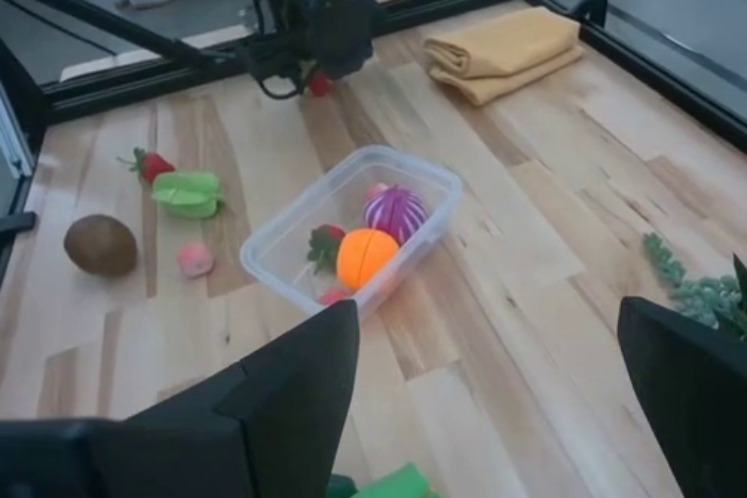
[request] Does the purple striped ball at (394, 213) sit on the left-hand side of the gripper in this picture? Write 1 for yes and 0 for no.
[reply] 1
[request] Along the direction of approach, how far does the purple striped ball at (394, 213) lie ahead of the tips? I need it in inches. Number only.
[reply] 11.7
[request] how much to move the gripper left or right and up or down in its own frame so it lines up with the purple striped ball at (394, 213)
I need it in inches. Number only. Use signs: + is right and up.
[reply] (-2.1, -2.9)
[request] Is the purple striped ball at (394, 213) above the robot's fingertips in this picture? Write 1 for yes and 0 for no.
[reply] 1
